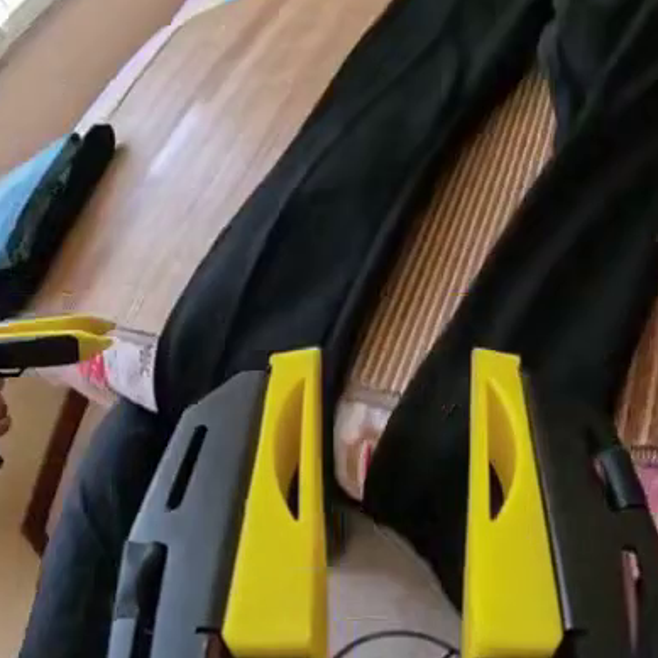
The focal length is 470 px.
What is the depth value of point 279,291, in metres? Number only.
0.405
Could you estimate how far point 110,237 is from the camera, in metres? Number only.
0.663
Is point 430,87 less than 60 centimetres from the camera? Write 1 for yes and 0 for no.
1
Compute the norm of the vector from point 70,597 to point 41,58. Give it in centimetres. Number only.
162.0
